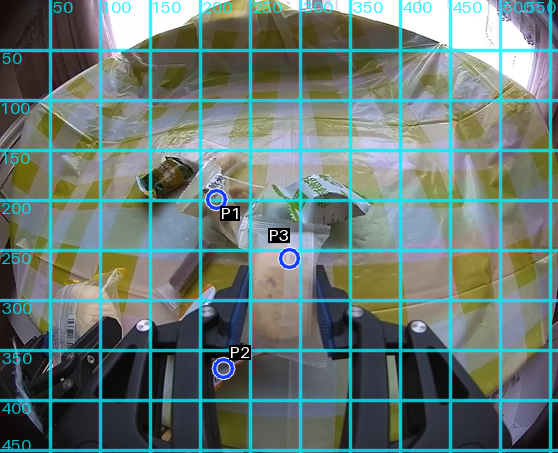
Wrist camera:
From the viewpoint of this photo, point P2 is 97 millimeters away.
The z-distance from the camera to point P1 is 153 millimeters.
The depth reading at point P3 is 108 millimeters.
